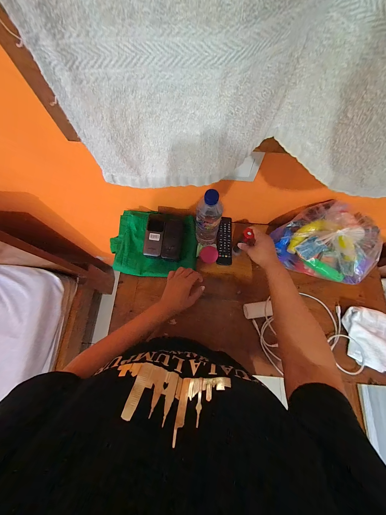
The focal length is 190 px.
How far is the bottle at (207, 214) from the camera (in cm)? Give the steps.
Opposite edges: (215, 189), (200, 245)
Real size parallel to the image plane ≈ 15.3 cm
Apparent size = √((215 − 200)² + (245 − 189)²) = 58 px
Distance from the camera = focal length × real size / apparent size = 190 × 15.3 / 58 = 50.1 cm
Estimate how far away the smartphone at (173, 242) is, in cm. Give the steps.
Opposite edges: (175, 217), (169, 260)
Real size parallel to the image plane ≈ 13.0 cm
Apparent size = √((175 − 169)² + (260 − 217)²) = 43 px
Distance from the camera = focal length × real size / apparent size = 190 × 13.0 / 43 = 57.4 cm
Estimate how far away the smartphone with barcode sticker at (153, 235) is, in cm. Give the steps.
Opposite edges: (157, 213), (151, 257)
Real size parallel to the image plane ≈ 13.1 cm
Apparent size = √((157 − 151)² + (257 − 213)²) = 44 px
Distance from the camera = focal length × real size / apparent size = 190 × 13.1 / 44 = 56.6 cm
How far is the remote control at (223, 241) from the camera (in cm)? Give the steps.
Opposite edges: (224, 217), (224, 266)
Real size parallel to the image plane ≈ 15.6 cm
Apparent size = 266 − 217 = 49 px
Distance from the camera = focal length × real size / apparent size = 190 × 15.6 / 49 = 60.5 cm
